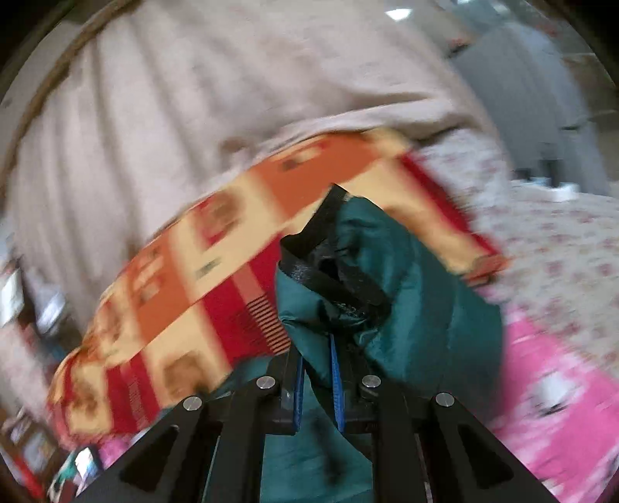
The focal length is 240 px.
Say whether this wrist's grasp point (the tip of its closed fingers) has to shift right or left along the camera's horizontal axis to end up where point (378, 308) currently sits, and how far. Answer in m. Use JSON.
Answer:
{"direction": "right", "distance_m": 0.029}

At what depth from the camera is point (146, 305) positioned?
506 millimetres

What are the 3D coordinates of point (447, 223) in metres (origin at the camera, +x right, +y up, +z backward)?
(0.217, 0.078, -0.332)

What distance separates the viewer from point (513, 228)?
338 mm

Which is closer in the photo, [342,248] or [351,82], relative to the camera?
[342,248]

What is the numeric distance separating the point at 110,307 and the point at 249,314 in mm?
546

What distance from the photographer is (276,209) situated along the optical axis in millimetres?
446

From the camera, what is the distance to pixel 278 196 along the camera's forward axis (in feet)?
1.475

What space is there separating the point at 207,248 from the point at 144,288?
238 millimetres

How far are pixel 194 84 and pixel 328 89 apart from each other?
0.482 metres

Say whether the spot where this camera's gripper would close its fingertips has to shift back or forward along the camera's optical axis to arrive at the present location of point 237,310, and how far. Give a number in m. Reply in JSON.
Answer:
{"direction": "forward", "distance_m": 0.307}

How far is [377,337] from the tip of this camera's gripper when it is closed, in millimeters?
39

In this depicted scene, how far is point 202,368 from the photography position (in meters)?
0.431

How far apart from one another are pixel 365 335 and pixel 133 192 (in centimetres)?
90.1

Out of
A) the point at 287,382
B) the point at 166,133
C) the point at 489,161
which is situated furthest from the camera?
the point at 166,133

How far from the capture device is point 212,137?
2.072ft

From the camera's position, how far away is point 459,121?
0.389 meters

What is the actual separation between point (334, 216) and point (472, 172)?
488 millimetres

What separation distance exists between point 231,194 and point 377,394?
507 millimetres

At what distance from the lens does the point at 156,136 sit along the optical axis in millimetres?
603

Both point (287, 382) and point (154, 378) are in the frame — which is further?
point (154, 378)

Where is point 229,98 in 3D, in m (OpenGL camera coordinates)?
(-0.274, 0.578, -0.599)

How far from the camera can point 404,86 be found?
0.429 m

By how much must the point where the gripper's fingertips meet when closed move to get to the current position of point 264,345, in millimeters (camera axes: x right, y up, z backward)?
(-85, -94, -278)

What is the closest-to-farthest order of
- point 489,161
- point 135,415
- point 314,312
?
point 314,312, point 489,161, point 135,415

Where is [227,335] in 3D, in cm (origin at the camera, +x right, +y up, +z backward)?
(-16.4, -12.1, -43.1)
